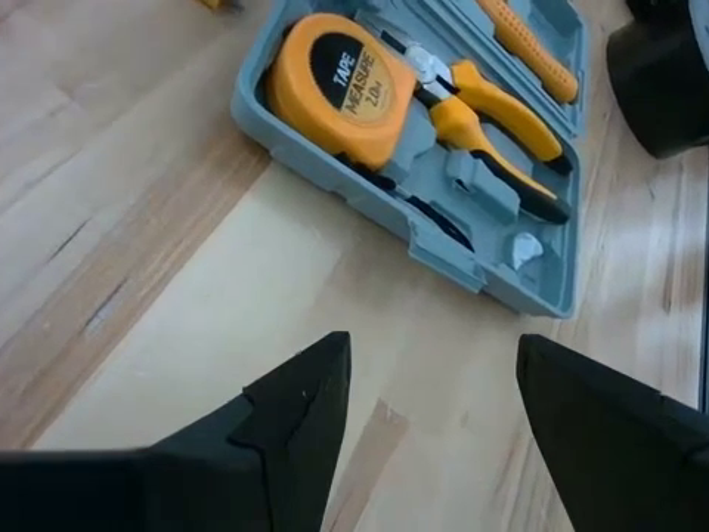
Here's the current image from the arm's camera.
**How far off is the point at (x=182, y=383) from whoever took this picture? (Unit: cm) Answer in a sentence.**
The camera is separated from the point at (x=182, y=383) by 15.9 centimeters.

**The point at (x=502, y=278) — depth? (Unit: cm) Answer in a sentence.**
The point at (x=502, y=278) lies at roughly 22.5 centimeters from the camera.

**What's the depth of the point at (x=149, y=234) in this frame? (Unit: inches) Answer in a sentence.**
The distance between the lens and the point at (x=149, y=234) is 6.5 inches.

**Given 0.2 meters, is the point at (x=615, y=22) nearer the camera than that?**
Nope.

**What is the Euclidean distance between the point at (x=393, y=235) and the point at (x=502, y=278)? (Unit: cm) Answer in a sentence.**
From the point at (x=393, y=235) to the point at (x=502, y=278) it is 5.6 centimeters.

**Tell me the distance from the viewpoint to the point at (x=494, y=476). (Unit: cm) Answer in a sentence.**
Looking through the camera, the point at (x=494, y=476) is about 22.6 centimeters away.

